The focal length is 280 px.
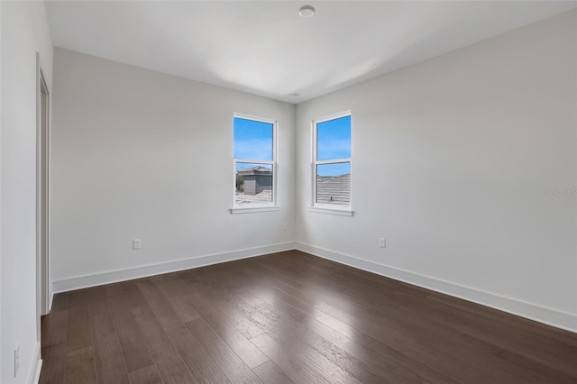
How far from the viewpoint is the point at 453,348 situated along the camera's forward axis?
2096mm

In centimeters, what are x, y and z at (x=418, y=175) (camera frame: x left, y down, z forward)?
(-155, -20, 338)

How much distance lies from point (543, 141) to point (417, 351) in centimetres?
210

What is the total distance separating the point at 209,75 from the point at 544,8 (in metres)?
3.46

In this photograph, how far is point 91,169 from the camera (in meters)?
3.23

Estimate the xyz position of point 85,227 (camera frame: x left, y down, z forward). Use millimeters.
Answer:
(2291, 401, 3207)

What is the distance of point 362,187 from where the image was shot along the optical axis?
403 cm

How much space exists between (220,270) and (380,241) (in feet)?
7.21

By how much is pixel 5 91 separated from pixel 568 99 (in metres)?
3.72

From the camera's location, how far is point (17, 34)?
1.39 m

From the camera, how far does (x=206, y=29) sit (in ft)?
8.69

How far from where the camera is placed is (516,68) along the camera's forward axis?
8.66 feet

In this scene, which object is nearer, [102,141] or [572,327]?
[572,327]

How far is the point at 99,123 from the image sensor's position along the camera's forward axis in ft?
10.7

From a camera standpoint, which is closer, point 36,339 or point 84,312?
point 36,339

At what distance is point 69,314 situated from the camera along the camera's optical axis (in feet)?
8.48

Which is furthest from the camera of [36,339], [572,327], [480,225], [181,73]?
[181,73]

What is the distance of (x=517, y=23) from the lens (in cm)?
255

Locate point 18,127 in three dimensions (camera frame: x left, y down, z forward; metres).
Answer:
(1.31, -0.31, 1.39)

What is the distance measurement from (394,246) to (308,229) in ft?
5.36

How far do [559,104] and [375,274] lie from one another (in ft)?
8.42

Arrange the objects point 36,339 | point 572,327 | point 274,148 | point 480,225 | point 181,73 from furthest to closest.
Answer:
point 274,148, point 181,73, point 480,225, point 572,327, point 36,339

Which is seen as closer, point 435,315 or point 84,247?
point 435,315
